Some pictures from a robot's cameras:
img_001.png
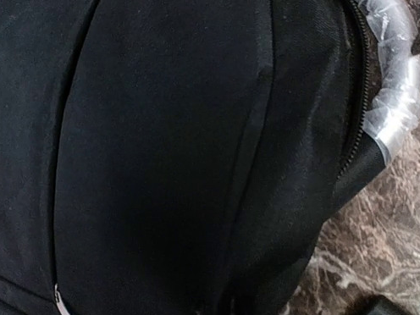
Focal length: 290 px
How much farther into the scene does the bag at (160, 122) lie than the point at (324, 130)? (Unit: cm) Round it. Depth difference is 3cm.
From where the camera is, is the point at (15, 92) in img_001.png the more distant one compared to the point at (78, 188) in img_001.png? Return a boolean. true
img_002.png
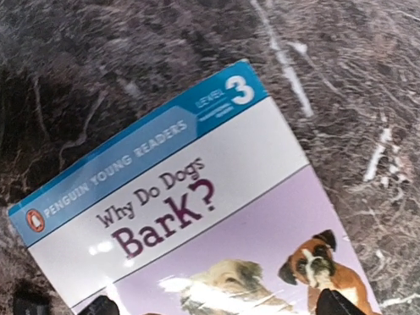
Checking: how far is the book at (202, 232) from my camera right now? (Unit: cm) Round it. About 14cm from the camera.
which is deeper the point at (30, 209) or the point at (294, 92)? My answer is the point at (294, 92).
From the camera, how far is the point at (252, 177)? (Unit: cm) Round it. Maybe 14cm.
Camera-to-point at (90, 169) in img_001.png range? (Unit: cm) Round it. It's about 15cm away.
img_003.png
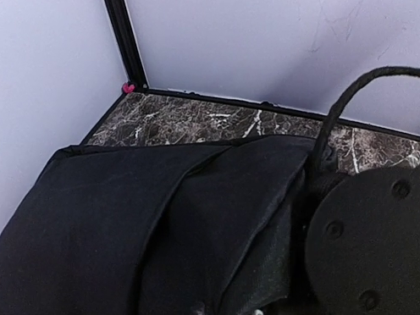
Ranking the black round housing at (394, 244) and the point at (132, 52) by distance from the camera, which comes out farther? The more distant is the point at (132, 52).
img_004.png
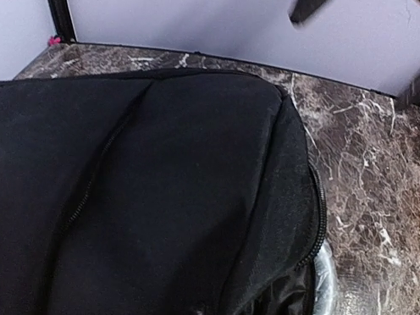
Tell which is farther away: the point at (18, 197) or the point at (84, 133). It's the point at (84, 133).
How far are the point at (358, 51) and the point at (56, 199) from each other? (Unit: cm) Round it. approx 49cm
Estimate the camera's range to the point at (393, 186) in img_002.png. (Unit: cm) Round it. The depth is 16cm.
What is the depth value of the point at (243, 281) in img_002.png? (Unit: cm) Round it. 14cm, roughly.
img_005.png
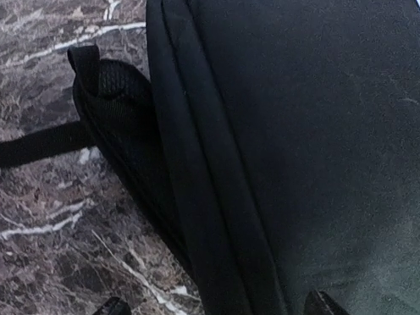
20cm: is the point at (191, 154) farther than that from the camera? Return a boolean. false
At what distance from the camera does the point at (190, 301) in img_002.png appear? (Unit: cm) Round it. Somewhere near 14cm.
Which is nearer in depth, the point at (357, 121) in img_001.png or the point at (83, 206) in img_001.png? The point at (357, 121) in img_001.png.
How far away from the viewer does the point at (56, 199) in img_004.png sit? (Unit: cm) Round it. About 18cm.
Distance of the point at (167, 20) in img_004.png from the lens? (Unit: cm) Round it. 50cm, roughly.
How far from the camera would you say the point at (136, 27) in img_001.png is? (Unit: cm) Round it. Its depth is about 15cm.
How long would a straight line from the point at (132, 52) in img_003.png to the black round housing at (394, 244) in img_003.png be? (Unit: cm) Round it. Just about 65cm.
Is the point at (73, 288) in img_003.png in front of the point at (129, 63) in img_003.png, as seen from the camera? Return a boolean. true
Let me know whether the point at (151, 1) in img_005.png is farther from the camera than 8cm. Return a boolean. true
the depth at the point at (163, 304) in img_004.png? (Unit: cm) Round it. 13cm or so.
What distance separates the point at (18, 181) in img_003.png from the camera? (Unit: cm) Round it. About 42cm from the camera.
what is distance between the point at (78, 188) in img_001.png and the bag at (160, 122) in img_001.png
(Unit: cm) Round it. Estimated: 6cm.
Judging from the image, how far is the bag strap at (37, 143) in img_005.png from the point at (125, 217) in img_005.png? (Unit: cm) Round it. Around 10cm, point to point.
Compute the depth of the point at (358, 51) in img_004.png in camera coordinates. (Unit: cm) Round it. Approximately 44cm.
